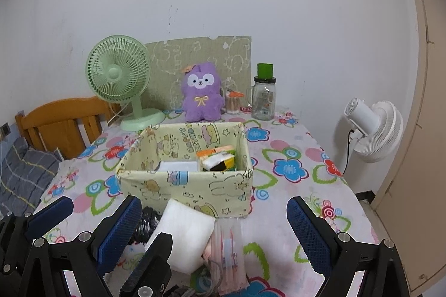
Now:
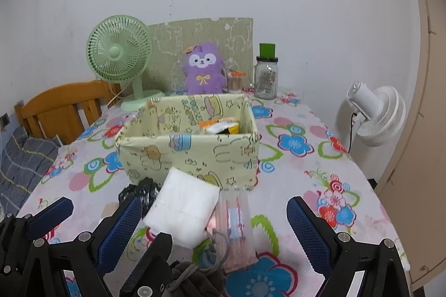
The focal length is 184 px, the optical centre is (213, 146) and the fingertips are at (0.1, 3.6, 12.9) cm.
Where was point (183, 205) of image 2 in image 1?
[181, 234]
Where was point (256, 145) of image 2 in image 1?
[250, 180]
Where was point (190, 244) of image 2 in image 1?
[188, 270]
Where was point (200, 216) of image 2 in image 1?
[197, 244]
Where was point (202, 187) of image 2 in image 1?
[199, 218]
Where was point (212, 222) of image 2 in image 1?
[207, 250]
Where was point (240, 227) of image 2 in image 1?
[233, 256]
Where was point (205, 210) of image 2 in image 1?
[202, 239]
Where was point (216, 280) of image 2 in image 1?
out of view
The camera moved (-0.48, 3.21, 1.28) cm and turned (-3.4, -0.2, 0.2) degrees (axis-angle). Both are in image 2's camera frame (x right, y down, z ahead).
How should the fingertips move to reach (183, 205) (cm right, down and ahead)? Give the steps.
Same point in image 1: (181, 234)
Lens distortion: too large to triangulate
Depth by eye ≈ 20.9 cm
Right of the camera ≈ -3.6 cm
Down from the camera ≈ 6.9 cm
Offset = (right, down, depth) − fingertips = (-3.6, 6.9, 20.9) − (0.1, 3.6, 12.9) = (-3.7, 3.3, 8.0) cm
Between the fingers? no
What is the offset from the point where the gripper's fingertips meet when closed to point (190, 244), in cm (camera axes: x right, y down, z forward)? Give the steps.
Same point in image 1: (188, 270)
Lens distortion: too large to triangulate
Depth by eye ≈ 18.6 cm
Right of the camera ≈ -2.6 cm
Down from the camera ≈ 11.0 cm
Offset = (right, down, depth) − fingertips = (-2.6, 11.0, 18.6) − (0.1, 3.6, 12.9) = (-2.7, 7.4, 5.7) cm
Between the fingers? no
